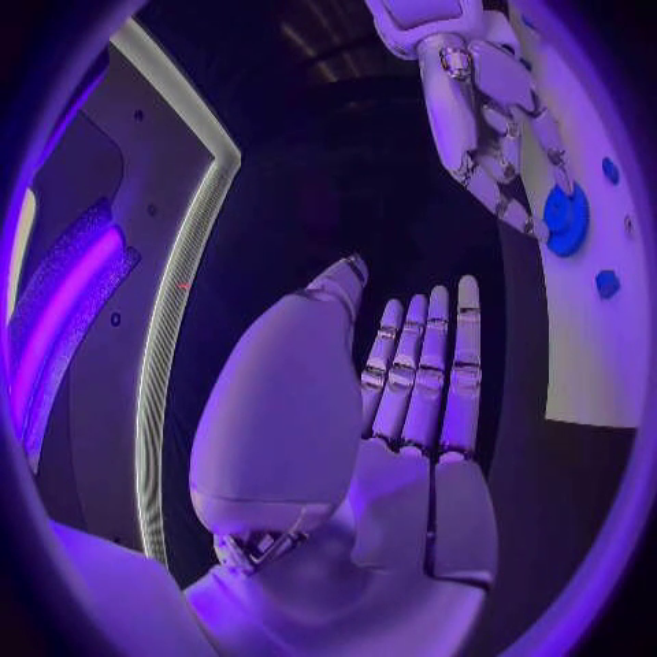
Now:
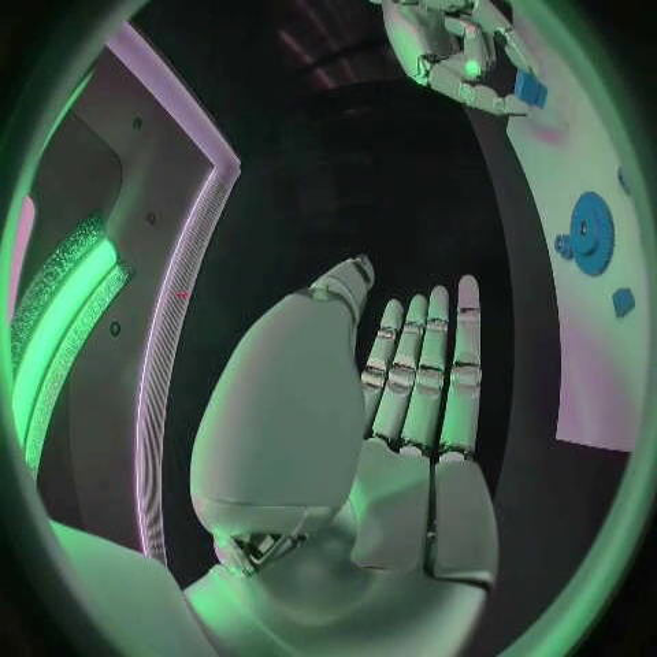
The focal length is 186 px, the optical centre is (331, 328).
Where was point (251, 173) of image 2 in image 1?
[251, 166]
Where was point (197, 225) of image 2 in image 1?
[198, 217]
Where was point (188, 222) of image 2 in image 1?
[188, 214]
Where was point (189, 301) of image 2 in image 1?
[189, 293]
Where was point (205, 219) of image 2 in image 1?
[206, 212]
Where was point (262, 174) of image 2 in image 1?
[262, 168]
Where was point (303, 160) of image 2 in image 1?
[304, 155]
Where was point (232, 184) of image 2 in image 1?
[232, 176]
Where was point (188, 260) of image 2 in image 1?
[188, 253]
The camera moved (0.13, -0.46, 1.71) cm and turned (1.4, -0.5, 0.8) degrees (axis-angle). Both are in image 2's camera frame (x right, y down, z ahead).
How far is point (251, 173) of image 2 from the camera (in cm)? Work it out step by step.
Match in image 1: (251, 166)
Lens distortion: too large to triangulate
Depth by eye ≈ 131.1 cm
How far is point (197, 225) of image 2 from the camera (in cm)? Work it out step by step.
Match in image 1: (198, 217)
Lens distortion: too large to triangulate
Depth by eye ≈ 122.2 cm
